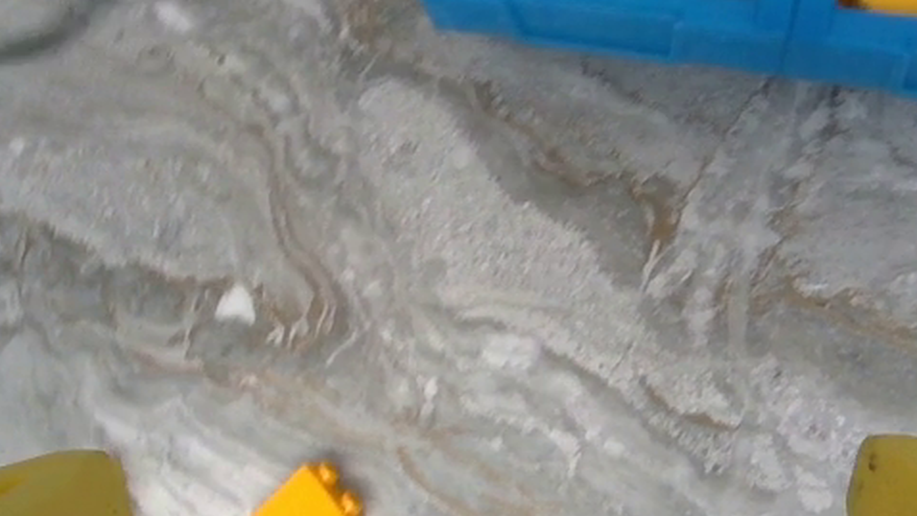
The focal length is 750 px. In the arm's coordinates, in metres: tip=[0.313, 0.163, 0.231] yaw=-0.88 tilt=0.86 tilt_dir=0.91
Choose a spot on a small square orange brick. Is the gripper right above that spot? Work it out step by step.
Small square orange brick: pixel (309, 515)
Where the gripper would land: (623, 495)
Error right in the image ≈ -0.123 m
Error up in the image ≈ -0.006 m
Image right, in the arm's axes = (cos(yaw), sin(yaw)) = (cos(-0.88), sin(-0.88)) = (0.637, -0.771)
Image up, in the arm's axes = (-sin(yaw), cos(yaw)) = (0.771, 0.637)
Move = error right × image right + error up × image up = -0.123 × (0.637, -0.771) + (-0.006) × (0.771, 0.637) = (-0.083, 0.091) m
New position = tip + move = (0.313, 0.163) + (-0.083, 0.091) = (0.230, 0.254) m
Distance to move = √((-0.083)² + 0.091²) = 0.123 m
Lined up (within 0.02 m)? 0.123 ≥ 0.02, so no
